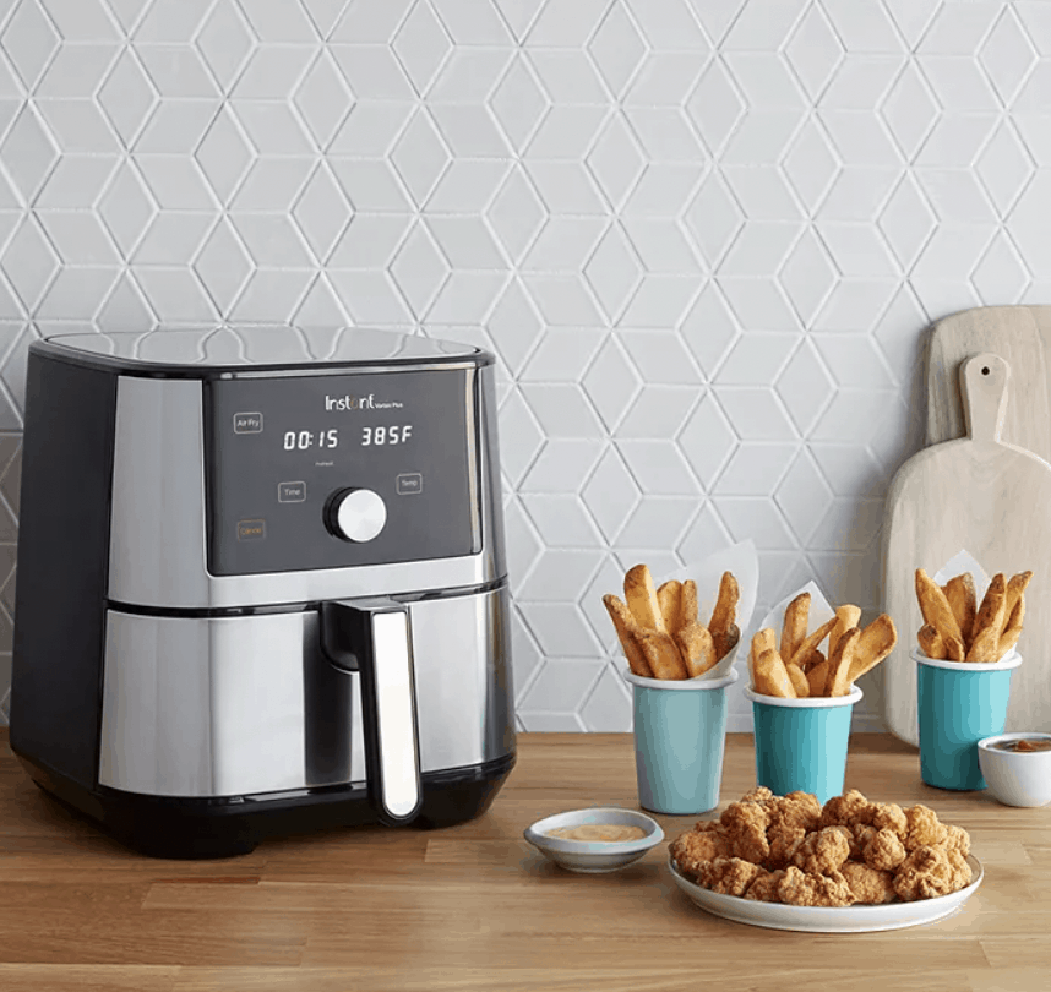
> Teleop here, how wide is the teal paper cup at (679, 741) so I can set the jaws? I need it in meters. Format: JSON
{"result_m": 0.06}
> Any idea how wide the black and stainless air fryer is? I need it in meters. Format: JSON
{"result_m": 0.31}
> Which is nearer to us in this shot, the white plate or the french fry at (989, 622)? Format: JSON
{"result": "white plate"}
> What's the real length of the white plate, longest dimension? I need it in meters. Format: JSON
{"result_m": 0.17}
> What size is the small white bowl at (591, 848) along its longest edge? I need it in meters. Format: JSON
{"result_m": 0.09}
